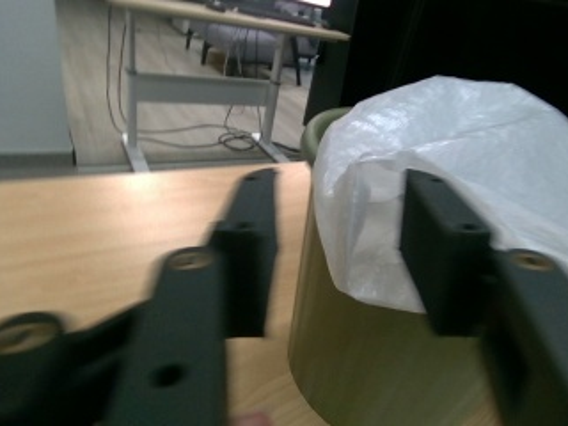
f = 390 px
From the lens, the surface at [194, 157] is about 206.7 centimetres away.
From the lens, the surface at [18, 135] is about 161.7 centimetres away.
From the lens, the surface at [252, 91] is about 211.3 centimetres away.
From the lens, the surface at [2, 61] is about 146.6 centimetres away.
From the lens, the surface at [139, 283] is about 38.4 centimetres away.
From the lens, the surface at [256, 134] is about 242.5 centimetres away.
